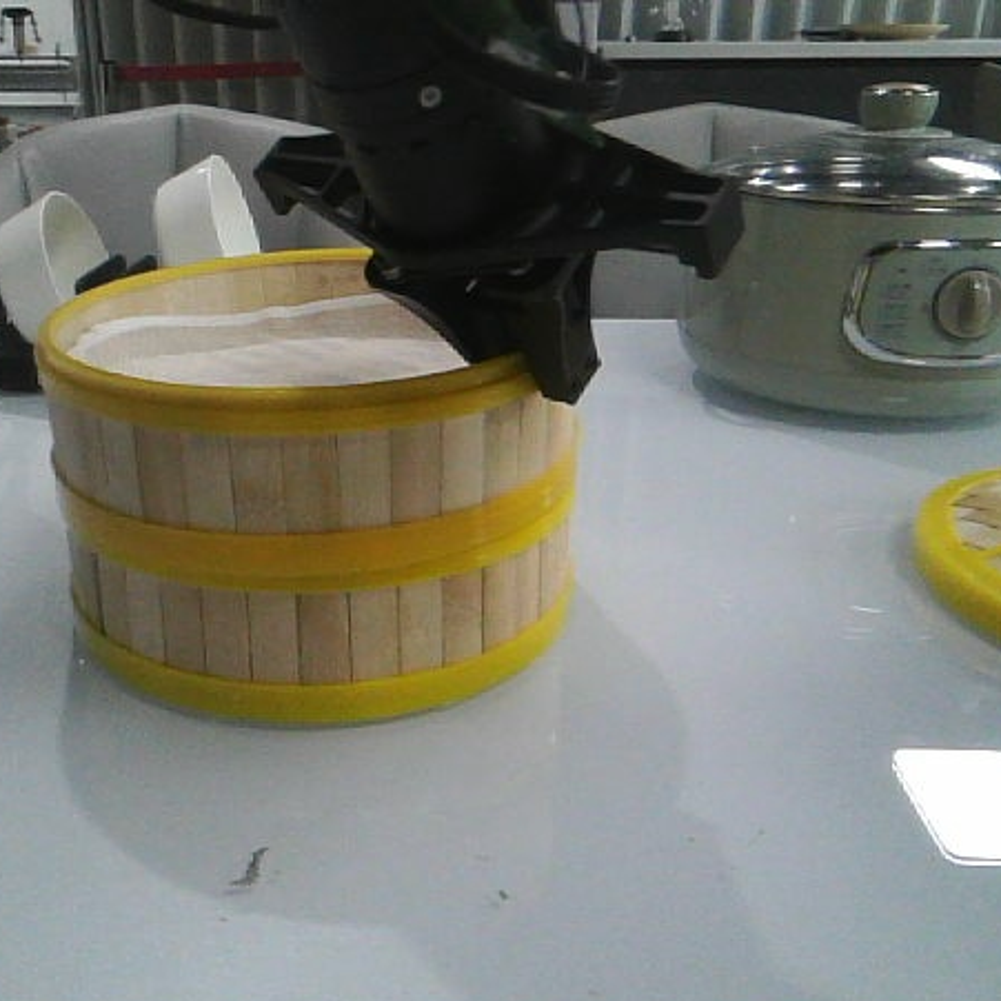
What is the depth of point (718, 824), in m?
0.356
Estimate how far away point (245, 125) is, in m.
1.100
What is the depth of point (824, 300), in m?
0.656
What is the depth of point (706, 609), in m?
0.485
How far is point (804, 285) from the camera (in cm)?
66.0
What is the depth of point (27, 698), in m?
0.426
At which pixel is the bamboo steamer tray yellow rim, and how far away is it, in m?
(296, 411), 0.351 m
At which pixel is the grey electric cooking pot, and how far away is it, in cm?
(895, 267), 62.8 cm
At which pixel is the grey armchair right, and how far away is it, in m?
(629, 285), 1.082 m
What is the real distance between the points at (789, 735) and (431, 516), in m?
0.156
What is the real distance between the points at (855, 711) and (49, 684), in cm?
31.2
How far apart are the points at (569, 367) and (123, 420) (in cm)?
15.1
